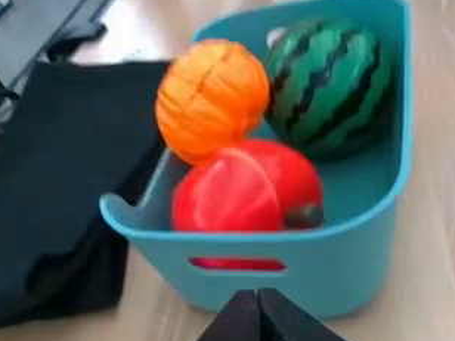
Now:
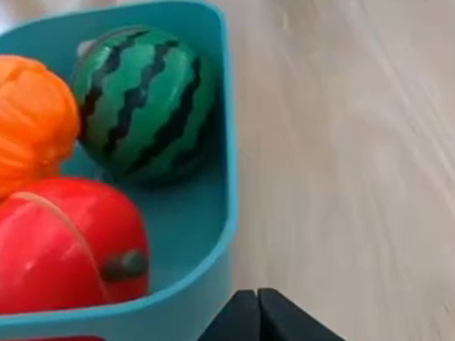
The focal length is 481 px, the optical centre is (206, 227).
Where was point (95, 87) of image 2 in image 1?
[284, 69]
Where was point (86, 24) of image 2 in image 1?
[269, 14]
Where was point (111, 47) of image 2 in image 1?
[301, 35]
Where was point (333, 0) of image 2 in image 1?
out of view
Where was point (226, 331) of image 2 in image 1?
on the gripper
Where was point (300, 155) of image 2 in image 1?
out of view
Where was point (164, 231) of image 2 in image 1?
[341, 189]
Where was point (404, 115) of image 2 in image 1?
out of view
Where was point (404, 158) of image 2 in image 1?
out of view
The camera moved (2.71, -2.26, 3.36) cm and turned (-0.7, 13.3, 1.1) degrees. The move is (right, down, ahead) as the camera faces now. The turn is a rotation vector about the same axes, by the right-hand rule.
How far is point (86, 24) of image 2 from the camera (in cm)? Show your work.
Match in image 1: (269, 14)
Lens distortion: small
Corrected for the turn = (269, 14) rotated by (0.7, -13.3, -1.1) degrees = (153, 7)
Parallax in x = 153 − 86 = 67 px
Pixels from centre = 153 − 206 = -53 px
Depth = (focal length × move right − pixels from centre × move ahead) / parallax = (481 × 2.71 − (-53) × 3.36) / 67 = (1303.51 − (-178.08)) / 67 = 1481.59 / 67 = 22.1 cm
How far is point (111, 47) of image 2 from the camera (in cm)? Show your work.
Match in image 1: (301, 35)
Lens distortion: small
Corrected for the turn = (301, 35) rotated by (0.7, -13.3, -1.1) degrees = (185, 31)
Parallax in x = 185 − 111 = 74 px
Pixels from centre = 185 − 206 = -21 px
Depth = (focal length × move right − pixels from centre × move ahead) / parallax = (481 × 2.71 − (-21) × 3.36) / 74 = (1303.51 − (-70.56)) / 74 = 1374.07 / 74 = 18.6 cm
